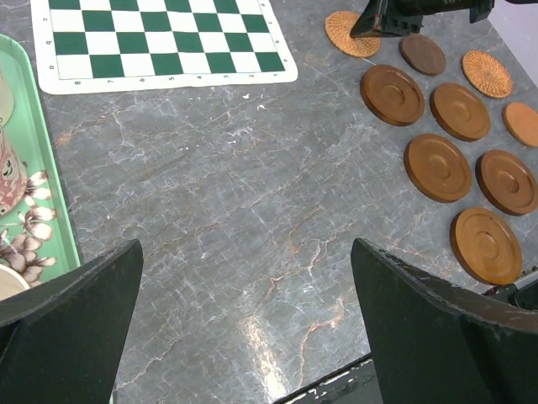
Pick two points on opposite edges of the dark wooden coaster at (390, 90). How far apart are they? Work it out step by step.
True size ≈ 10.7 cm
Edges: (367, 70), (416, 120)
Apparent size = √((416 − 367)² + (120 − 70)²) = 70 px
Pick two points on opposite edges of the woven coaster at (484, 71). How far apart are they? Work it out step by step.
True size ≈ 10.6 cm
Edges: (466, 54), (507, 95)
Apparent size = √((507 − 466)² + (95 − 54)²) = 58 px
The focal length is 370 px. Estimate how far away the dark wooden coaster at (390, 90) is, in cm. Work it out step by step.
Depth = focal length × true size / apparent size = 370 × 10.7 / 70 = 56.6 cm
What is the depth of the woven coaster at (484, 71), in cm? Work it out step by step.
Depth = focal length × true size / apparent size = 370 × 10.6 / 58 = 67.6 cm
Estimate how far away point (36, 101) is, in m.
0.386
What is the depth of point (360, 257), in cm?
13.8
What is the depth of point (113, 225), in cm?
37.7
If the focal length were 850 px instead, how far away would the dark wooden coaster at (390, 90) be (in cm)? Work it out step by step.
Depth = focal length × true size / apparent size = 850 × 10.7 / 70 = 129.9 cm
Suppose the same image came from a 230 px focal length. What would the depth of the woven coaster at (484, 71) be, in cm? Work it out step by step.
Depth = focal length × true size / apparent size = 230 × 10.6 / 58 = 42.0 cm
